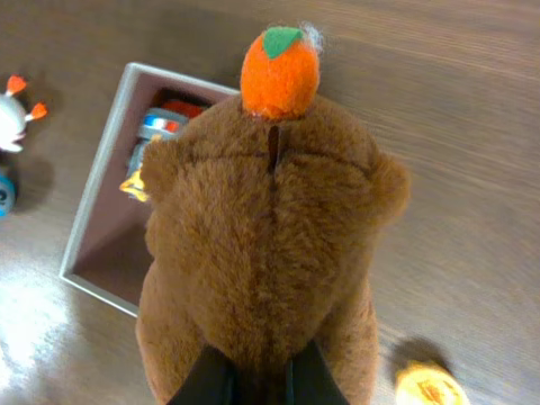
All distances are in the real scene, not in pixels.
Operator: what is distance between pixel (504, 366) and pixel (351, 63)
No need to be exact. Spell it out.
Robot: Thirty centimetres.
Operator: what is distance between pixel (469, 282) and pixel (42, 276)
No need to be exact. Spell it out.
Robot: Forty-five centimetres.
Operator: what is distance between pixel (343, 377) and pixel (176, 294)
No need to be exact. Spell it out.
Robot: Four centimetres.
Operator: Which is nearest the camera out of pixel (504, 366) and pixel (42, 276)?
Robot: Pixel (504, 366).
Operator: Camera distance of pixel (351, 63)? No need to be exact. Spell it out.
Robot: Thirty-six centimetres.
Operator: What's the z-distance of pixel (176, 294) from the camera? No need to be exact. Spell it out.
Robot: Eight centimetres.
